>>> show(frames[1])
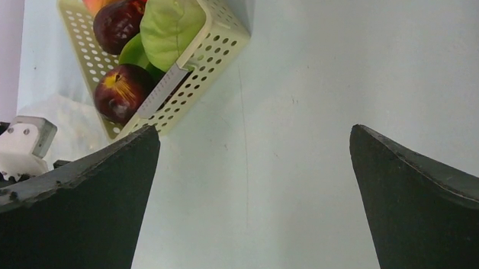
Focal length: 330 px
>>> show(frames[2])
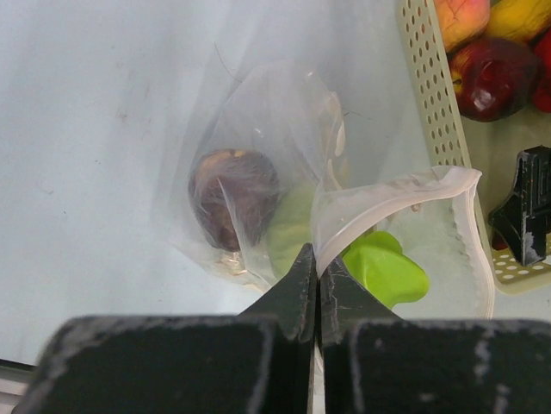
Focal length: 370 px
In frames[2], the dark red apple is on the right.
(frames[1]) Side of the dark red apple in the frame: left.
